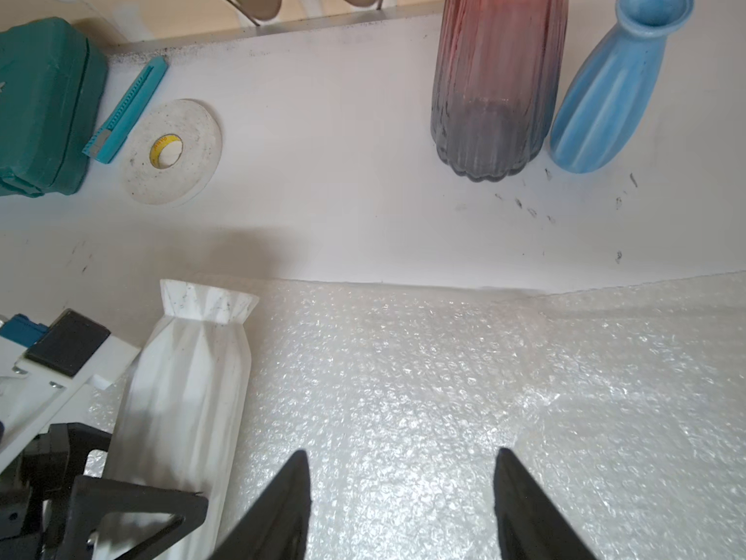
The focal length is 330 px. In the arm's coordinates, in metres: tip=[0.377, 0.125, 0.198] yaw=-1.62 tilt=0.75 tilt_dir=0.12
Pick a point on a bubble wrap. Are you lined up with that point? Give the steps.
Bubble wrap: at (427, 402)
Spot straight below the gripper: (430, 414)
Error right in the image: about -0.001 m
Error up in the image: about 0.009 m
Image right, in the arm's axes = (cos(yaw), sin(yaw)) = (cos(-1.62), sin(-1.62)) = (-0.049, -0.999)
Image up, in the arm's axes = (-sin(yaw), cos(yaw)) = (0.999, -0.049)
Move = error right * image right + error up * image up = -0.001 * (-0.049, -0.999) + 0.009 * (0.999, -0.049) = (0.009, 0.001) m
New position = tip + move = (0.377, 0.125) + (0.009, 0.001) = (0.386, 0.126) m
Distance to move = sqrt(0.009^2 + 0.001^2) = 0.009 m
Lined up (within 0.02 m)? 0.009 < 0.02, so yes
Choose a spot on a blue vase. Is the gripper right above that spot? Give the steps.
Blue vase: at (605, 96)
Spot straight below the gripper: (430, 414)
Error right in the image: about 0.126 m
Error up in the image: about 0.195 m
Image right, in the arm's axes = (cos(yaw), sin(yaw)) = (cos(-1.62), sin(-1.62)) = (-0.049, -0.999)
Image up, in the arm's axes = (-sin(yaw), cos(yaw)) = (0.999, -0.049)
Move = error right * image right + error up * image up = 0.126 * (-0.049, -0.999) + 0.195 * (0.999, -0.049) = (0.189, -0.135) m
New position = tip + move = (0.377, 0.125) + (0.189, -0.135) = (0.566, -0.010) m
Distance to move = sqrt(0.189^2 + (-0.135)^2) = 0.232 m
Lined up (within 0.02 m)? 0.232 >= 0.02, so no
